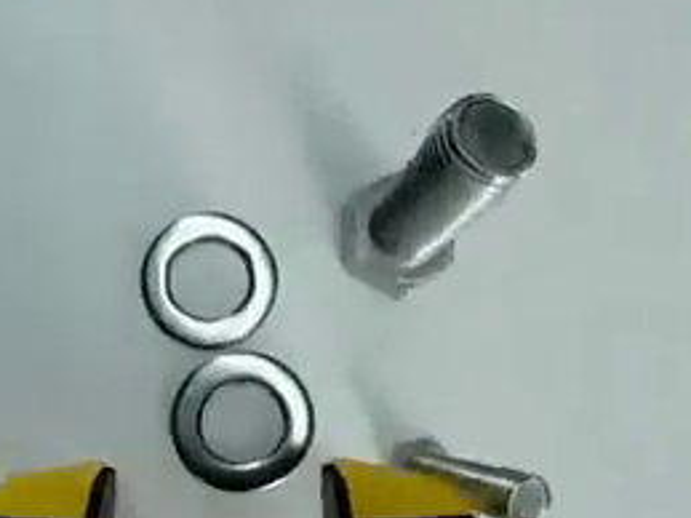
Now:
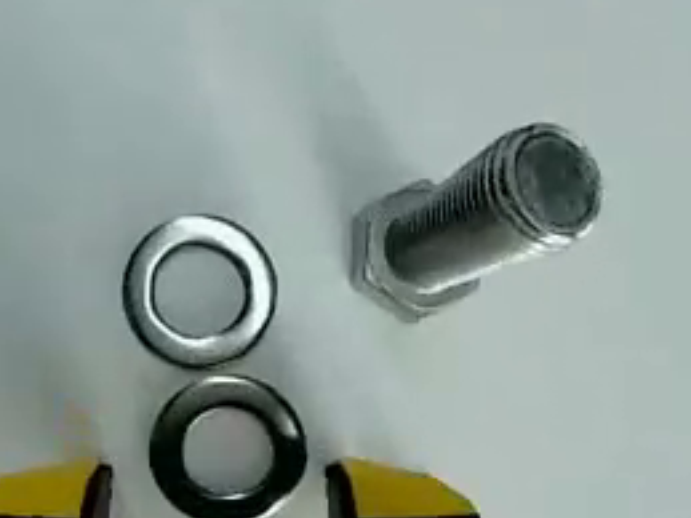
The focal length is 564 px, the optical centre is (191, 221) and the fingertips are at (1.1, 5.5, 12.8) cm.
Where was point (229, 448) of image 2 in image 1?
[243, 418]
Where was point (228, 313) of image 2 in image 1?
[235, 298]
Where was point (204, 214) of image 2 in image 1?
[210, 213]
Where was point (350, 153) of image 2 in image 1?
[334, 151]
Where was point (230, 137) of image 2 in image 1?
[229, 146]
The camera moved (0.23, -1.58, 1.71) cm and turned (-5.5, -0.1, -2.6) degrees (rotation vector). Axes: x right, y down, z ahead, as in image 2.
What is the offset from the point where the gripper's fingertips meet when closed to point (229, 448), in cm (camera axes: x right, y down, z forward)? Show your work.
Match in image 1: (243, 418)
Lens distortion: small
With the camera's turn undone = (243, 418) rotated by (5.5, 0.1, 2.6) degrees = (235, 361)
Shift in y = 361 - 448 = -87 px
Pixels from centre = 361 - 221 = 140 px
Depth = (focal length * move down - pixels from centre * move ahead) / shift = (564 * (-1.58) - 140 * 1.71) / (-87) = (-891.12 - 239.4) / (-87) = -1130.52 / (-87) = 13.0 cm
Right of the camera: about 0.9 cm
Down from the camera: about 5.6 cm
Offset = (right, down, depth) - fingertips = (0.9, 5.6, 13.0) - (1.1, 5.5, 12.8) = (-0.2, 0.1, 0.2) cm
Between the fingers? yes
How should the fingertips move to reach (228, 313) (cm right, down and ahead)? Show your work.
Match in image 1: (235, 298)
Lens distortion: small
With the camera's turn undone = (235, 298) rotated by (5.5, 0.1, 2.6) degrees = (233, 245)
Shift in y = 245 - 313 = -68 px
Pixels from centre = 245 - 221 = 24 px
Depth = (focal length * move down - pixels from centre * move ahead) / shift = (564 * (-1.58) - 24 * 1.71) / (-68) = (-891.12 - 41.04) / (-68) = -932.16 / (-68) = 13.7 cm
Right of the camera = (x - centre x) * depth / focal length = (228 - 191) * 13.7 / 564 = 0.9 cm
Down from the camera = (y - centre y) * depth / focal length = (313 - 221) * 13.7 / 564 = 2.2 cm
Offset = (right, down, depth) - fingertips = (0.9, 2.2, 13.7) - (1.1, 5.5, 12.8) = (-0.2, -3.3, 0.9) cm
Between the fingers? no
